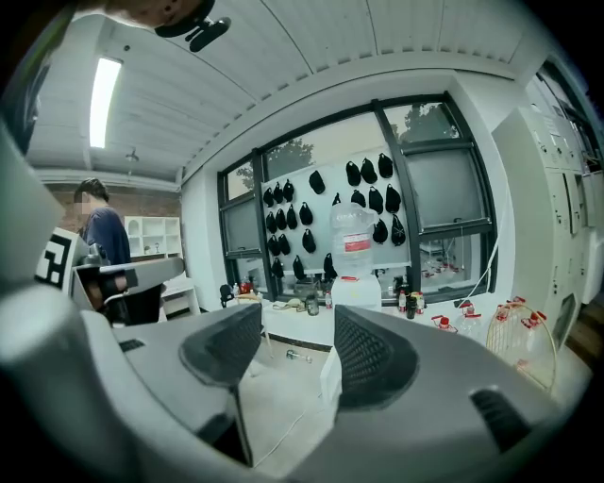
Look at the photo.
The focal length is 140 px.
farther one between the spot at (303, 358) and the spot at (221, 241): The spot at (221, 241).
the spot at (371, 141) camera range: 1.26 m.
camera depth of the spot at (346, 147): 1.38 m.
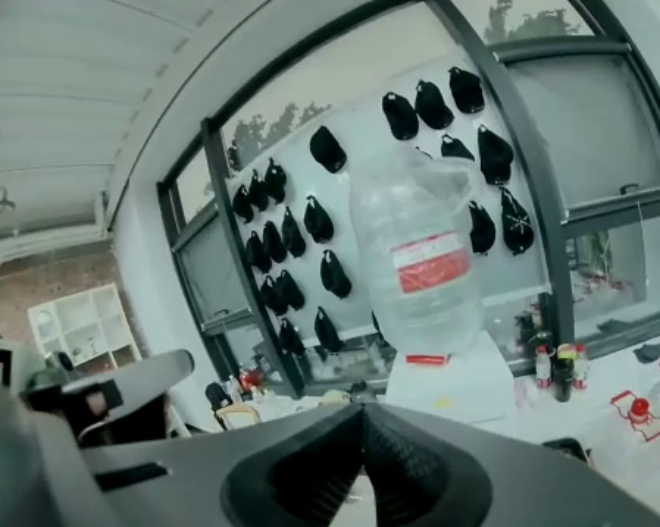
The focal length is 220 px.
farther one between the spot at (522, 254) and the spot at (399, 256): The spot at (522, 254).
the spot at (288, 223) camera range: 1.31 m.
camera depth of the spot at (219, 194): 1.49 m.
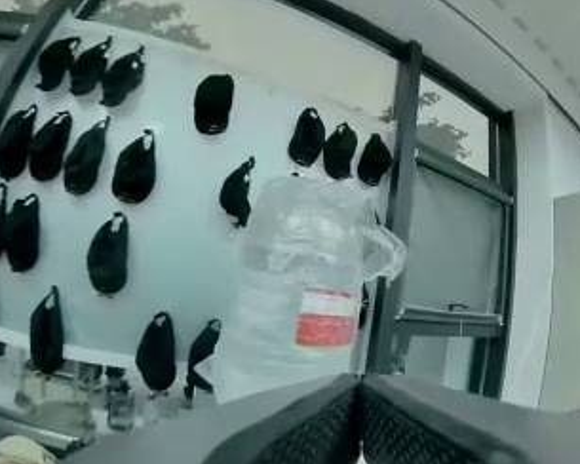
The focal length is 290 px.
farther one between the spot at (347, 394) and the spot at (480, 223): The spot at (480, 223).
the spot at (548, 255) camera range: 1.18 m.
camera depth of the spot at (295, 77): 1.23 m.
